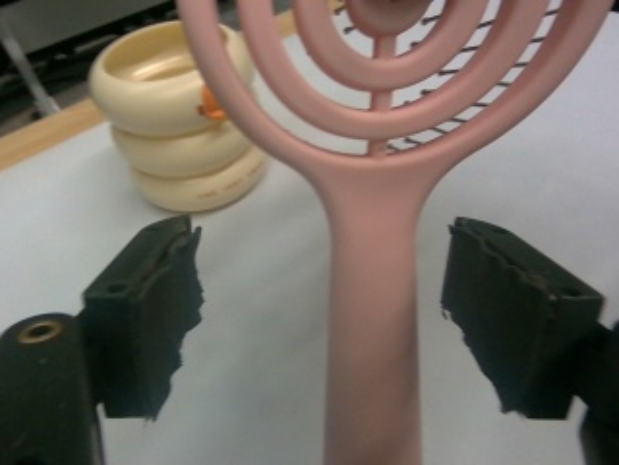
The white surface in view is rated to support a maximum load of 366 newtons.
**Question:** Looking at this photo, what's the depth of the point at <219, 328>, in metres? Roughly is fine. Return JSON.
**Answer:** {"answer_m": 0.24}

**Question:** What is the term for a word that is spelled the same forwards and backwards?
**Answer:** A palindrome

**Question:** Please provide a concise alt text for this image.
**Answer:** A pink vented hairbrush stands between two dark gripper fingers, with a cream ringed object behind it.

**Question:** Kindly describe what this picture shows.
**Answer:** The picture shows a pink hairbrush with curved openings in its head, positioned between the dark jaws of a gripper above a white surface, with a cream-coloured object of stacked rings in the background.

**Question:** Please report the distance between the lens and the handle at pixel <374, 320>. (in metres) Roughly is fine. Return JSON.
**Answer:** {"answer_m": 0.11}

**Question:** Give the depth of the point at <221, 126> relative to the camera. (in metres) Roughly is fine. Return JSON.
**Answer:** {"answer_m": 0.25}

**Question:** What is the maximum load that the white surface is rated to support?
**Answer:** The white surface is rated to support a maximum load of 366 newtons.

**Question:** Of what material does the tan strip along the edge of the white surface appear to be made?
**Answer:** The tan strip appears to be made of wood.

